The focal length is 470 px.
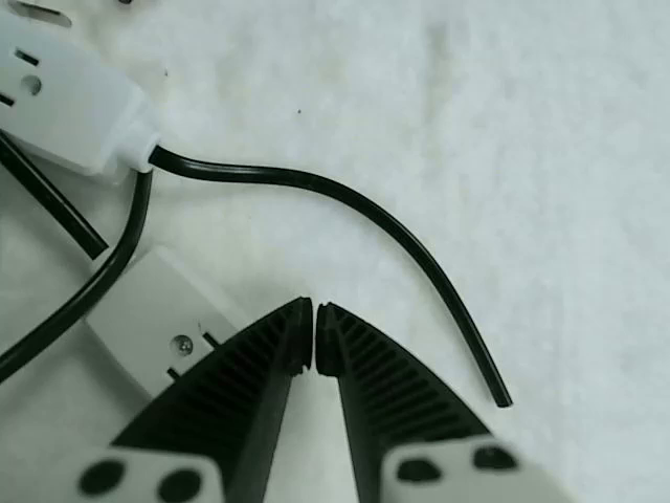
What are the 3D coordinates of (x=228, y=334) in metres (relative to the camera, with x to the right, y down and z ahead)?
(-0.030, 0.022, 0.123)

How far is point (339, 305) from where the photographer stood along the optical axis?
13.9 centimetres

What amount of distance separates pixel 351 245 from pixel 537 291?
0.059 meters

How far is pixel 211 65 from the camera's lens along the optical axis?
0.144 m

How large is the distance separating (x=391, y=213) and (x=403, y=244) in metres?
0.011

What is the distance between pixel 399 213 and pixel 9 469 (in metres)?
0.131

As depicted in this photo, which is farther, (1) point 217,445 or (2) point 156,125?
(2) point 156,125

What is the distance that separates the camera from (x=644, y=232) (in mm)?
149

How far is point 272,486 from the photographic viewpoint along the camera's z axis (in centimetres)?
13.3

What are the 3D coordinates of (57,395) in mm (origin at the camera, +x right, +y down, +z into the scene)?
(-80, 40, 132)

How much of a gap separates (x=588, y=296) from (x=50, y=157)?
0.157 metres

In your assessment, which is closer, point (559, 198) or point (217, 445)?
point (217, 445)

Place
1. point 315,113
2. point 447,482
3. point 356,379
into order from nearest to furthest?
point 447,482 < point 356,379 < point 315,113

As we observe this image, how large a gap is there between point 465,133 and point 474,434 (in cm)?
9.4

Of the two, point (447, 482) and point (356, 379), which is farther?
point (356, 379)

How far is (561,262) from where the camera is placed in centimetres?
14.6

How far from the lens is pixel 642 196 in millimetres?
150

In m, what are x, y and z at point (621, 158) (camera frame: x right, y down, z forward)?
(0.088, -0.030, 0.150)

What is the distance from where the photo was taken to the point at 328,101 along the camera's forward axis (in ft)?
0.476

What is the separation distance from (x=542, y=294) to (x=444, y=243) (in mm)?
34

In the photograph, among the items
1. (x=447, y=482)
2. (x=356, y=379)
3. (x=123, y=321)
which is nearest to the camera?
(x=447, y=482)

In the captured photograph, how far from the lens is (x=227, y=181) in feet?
0.454

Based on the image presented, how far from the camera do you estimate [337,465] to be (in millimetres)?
135
